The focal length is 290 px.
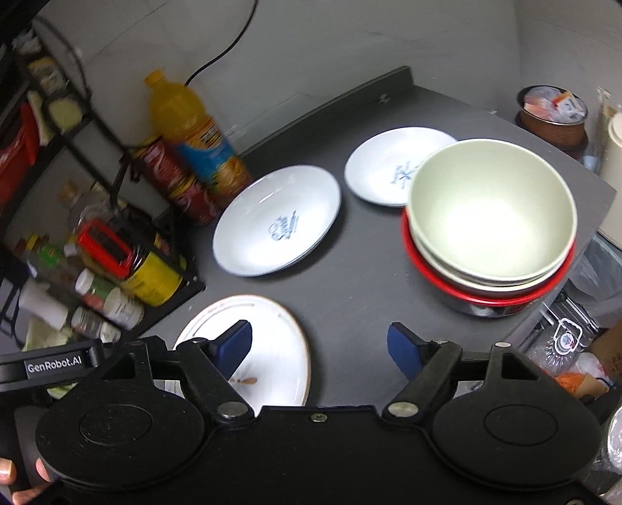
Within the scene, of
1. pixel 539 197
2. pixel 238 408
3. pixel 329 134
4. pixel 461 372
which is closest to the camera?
pixel 238 408

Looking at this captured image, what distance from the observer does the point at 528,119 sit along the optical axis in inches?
21.95

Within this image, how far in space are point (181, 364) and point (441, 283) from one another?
0.190 m

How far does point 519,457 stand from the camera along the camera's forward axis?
3.3cm

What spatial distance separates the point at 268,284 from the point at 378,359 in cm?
17.5

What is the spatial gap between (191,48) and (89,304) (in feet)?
1.537

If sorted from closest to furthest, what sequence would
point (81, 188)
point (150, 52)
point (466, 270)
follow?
point (466, 270) < point (81, 188) < point (150, 52)

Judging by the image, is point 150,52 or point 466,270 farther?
point 150,52

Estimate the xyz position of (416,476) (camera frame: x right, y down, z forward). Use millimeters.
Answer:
(17, 38, 36)

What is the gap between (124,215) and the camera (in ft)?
0.980

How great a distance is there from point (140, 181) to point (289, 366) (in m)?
0.403

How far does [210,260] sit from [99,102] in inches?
13.71

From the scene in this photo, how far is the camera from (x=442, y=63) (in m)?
0.554

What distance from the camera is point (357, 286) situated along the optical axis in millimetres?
321

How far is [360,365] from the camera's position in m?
0.268

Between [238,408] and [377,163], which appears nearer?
[238,408]

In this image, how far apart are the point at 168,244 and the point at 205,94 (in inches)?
10.44

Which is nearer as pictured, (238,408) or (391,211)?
(238,408)

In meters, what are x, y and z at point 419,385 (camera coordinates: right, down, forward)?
(0.026, 0.033, 0.065)

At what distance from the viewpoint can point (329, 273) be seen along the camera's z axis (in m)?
0.346

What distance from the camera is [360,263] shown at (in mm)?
337

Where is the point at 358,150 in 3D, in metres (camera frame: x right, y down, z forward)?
(0.059, -0.160, 0.416)

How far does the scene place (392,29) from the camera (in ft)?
1.503
